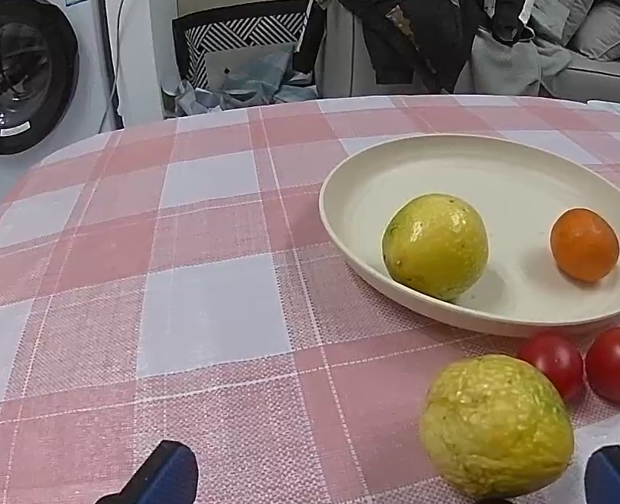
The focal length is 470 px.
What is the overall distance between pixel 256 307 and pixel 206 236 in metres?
0.075

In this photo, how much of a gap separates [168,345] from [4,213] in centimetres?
25.0

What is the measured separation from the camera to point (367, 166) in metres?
0.299

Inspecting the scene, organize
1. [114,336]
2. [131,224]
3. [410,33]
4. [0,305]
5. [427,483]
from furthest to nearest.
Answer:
1. [410,33]
2. [131,224]
3. [0,305]
4. [114,336]
5. [427,483]

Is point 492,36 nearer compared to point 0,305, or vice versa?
point 0,305

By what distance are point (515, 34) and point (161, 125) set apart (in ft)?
3.291

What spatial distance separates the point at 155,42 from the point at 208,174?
1.073 meters

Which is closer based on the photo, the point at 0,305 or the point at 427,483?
the point at 427,483

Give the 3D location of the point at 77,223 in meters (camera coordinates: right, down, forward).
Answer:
(-0.169, -0.025, 0.309)

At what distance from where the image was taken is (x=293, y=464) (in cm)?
15.6

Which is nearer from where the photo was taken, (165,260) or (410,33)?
(165,260)

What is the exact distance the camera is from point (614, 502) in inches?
2.95

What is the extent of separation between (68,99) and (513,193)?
1231 mm

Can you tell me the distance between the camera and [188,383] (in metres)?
0.189

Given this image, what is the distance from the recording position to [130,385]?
0.190 metres

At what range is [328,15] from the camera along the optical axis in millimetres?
1271

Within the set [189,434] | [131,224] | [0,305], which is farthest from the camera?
[131,224]

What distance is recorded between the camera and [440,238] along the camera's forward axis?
0.191m

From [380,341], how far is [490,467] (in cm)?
9.2

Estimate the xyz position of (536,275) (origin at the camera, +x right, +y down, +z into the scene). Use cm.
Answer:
(11.9, 1.0, 22.6)

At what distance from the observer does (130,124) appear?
4.197 feet

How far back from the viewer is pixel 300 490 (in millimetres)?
147

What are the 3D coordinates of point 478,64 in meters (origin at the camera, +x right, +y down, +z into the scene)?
(0.409, -0.493, 1.081)
